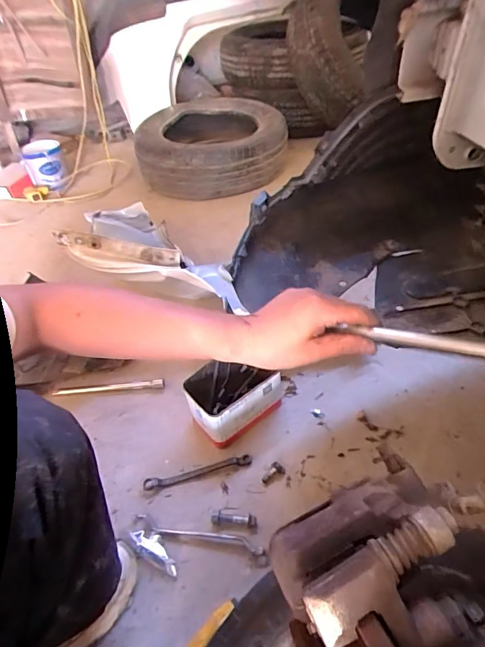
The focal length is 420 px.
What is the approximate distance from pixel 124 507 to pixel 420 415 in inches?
22.58

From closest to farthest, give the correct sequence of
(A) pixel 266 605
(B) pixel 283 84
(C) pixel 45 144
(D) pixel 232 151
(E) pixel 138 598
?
(A) pixel 266 605 < (E) pixel 138 598 < (D) pixel 232 151 < (C) pixel 45 144 < (B) pixel 283 84

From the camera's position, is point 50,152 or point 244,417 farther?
point 50,152

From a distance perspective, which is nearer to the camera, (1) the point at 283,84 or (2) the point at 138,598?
(2) the point at 138,598

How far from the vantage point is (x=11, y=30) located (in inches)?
63.92

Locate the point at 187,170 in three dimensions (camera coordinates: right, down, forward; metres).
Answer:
(-0.192, -0.530, 1.467)

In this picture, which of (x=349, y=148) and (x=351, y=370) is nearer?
(x=349, y=148)

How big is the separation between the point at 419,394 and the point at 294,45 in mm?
1521

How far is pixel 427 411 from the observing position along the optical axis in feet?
2.702

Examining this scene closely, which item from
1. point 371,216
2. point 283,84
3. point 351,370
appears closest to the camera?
point 371,216

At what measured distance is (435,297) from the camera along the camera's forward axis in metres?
0.644

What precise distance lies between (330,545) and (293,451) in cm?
52.3

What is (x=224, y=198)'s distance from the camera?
5.080ft

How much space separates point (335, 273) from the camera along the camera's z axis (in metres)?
0.682

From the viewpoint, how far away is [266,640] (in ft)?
1.394

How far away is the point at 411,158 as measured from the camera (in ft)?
2.517

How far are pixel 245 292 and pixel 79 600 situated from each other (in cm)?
42.3

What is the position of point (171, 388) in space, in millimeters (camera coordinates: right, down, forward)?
(-153, 139, 909)

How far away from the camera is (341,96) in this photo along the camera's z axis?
1.650 metres

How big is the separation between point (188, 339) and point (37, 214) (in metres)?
1.413

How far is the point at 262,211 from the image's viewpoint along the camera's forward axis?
0.647 meters

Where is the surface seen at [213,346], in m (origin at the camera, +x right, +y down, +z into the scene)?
(-0.028, 0.022, 0.404)

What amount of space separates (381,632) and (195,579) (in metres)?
0.501
